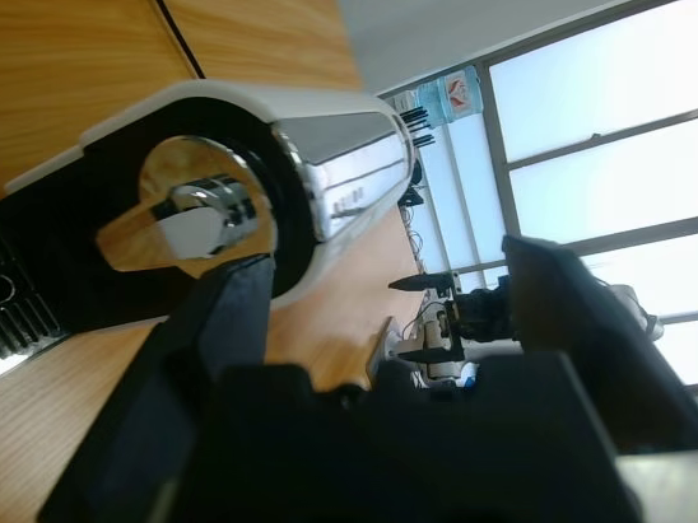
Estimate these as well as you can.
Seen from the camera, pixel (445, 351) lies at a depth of 16.5 inches.
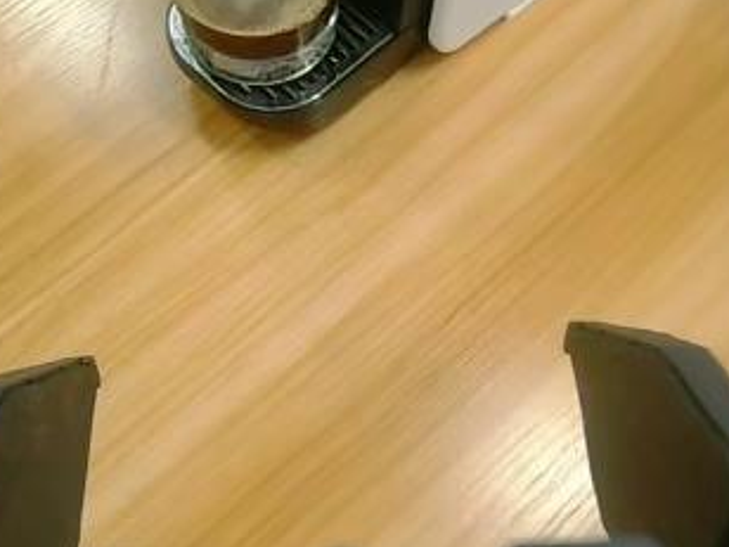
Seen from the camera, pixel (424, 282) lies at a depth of 11.8 inches.
